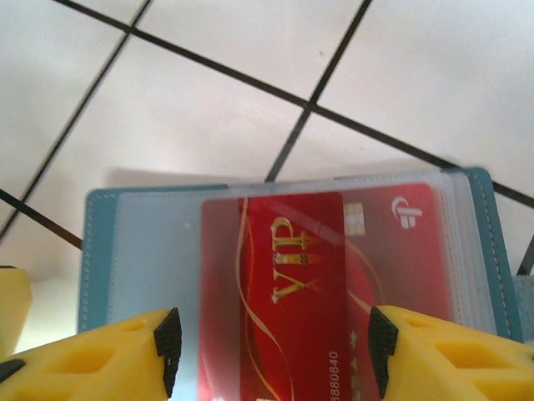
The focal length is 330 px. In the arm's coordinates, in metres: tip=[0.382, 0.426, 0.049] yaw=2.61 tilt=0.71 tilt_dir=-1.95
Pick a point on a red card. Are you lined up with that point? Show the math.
Red card: at (292, 284)
Going straight down, the gripper lands at: (281, 318)
Offset right in the image ≈ 0.004 m
Offset up in the image ≈ 0.011 m
Image right, in the arm's axes = (cos(yaw), sin(yaw)) = (cos(2.61), sin(2.61)) = (-0.862, 0.507)
Image up, in the arm's axes = (-sin(yaw), cos(yaw)) = (-0.507, -0.862)
Move = offset right * image right + offset up * image up = 0.004 * (-0.862, 0.507) + 0.011 * (-0.507, -0.862) = (-0.009, -0.007) m
Goal = tip + move = (0.382, 0.426) + (-0.009, -0.007) = (0.373, 0.419) m
Length of the move = sqrt((-0.009)^2 + (-0.007)^2) = 0.011 m
Lined up (within 0.02 m)? 0.011 < 0.02, so yes
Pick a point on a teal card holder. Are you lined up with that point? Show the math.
Teal card holder: at (98, 251)
Going straight down, the gripper lands at: (281, 318)
Offset right in the image ≈ -0.071 m
Offset up in the image ≈ 0.024 m
Image right, in the arm's axes = (cos(yaw), sin(yaw)) = (cos(2.61), sin(2.61)) = (-0.862, 0.507)
Image up, in the arm's axes = (-sin(yaw), cos(yaw)) = (-0.507, -0.862)
Move = offset right * image right + offset up * image up = -0.071 * (-0.862, 0.507) + 0.024 * (-0.507, -0.862) = (0.049, -0.057) m
Goal = tip + move = (0.382, 0.426) + (0.049, -0.057) = (0.431, 0.369) m
Length of the move = sqrt(0.049^2 + (-0.057)^2) = 0.075 m
Lined up (within 0.02 m)? 0.075 >= 0.02, so no
